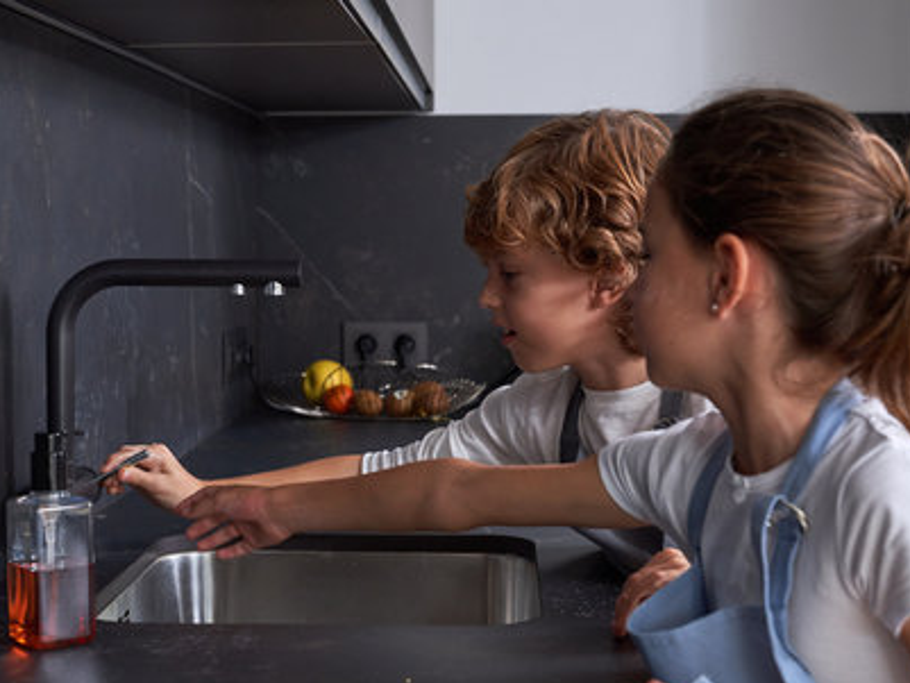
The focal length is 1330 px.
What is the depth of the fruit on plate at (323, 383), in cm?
261.5
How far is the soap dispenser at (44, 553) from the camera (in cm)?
104.3
